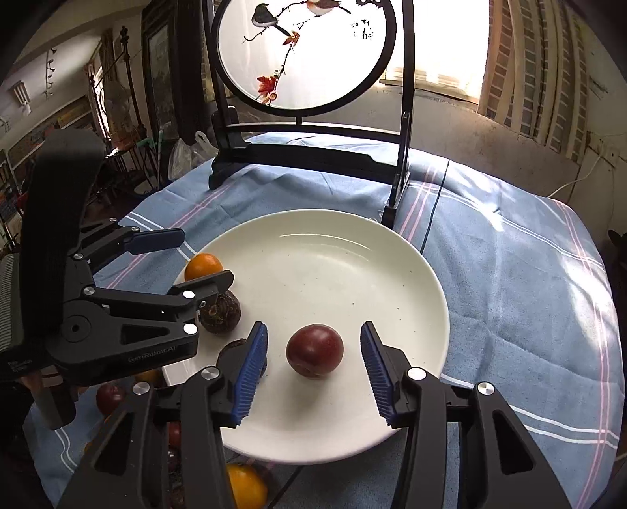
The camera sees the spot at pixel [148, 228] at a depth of 34.9 centimeters.
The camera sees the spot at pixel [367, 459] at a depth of 12.3 centimeters.
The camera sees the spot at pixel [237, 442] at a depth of 11.6 centimeters.
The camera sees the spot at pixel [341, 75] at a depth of 27.5 centimeters.
